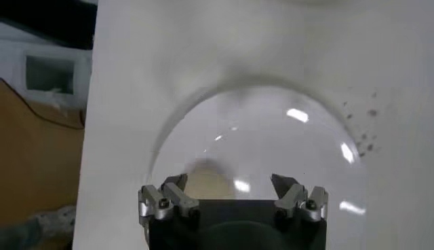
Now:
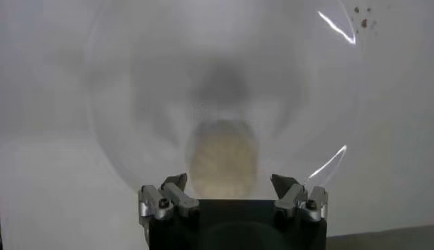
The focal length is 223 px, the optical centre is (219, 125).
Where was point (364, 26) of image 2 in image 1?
[370, 149]
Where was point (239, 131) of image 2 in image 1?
hidden
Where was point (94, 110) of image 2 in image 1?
hidden
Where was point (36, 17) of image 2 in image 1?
[122, 128]
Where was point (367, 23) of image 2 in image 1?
[373, 147]
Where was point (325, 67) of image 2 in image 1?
[334, 182]
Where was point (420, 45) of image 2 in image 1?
[418, 169]
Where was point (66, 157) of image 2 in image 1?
[124, 232]
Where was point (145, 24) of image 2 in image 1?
[198, 140]
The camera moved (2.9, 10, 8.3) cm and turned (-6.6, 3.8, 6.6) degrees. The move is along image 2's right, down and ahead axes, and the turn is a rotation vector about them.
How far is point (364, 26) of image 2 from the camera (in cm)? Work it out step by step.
Same point in image 1: (370, 149)
Lens distortion: small
With the camera's turn undone = (370, 149) rotated by (6.6, -3.8, -6.6) degrees = (349, 107)
Disparity in y = 107 − 26 = 81 px
Pixels from centre = 107 − 125 = -18 px
Depth = (focal length × move down − pixels from centre × move ahead) ÷ disparity = (223 × 10 − (-18) × 8.3) ÷ 81 = (2230 − (-149.4)) ÷ 81 = 2379.4 ÷ 81 = 29.4 cm
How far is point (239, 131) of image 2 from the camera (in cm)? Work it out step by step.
Same point in image 1: hidden, so can't triangulate
Depth ≈ 27.6 cm
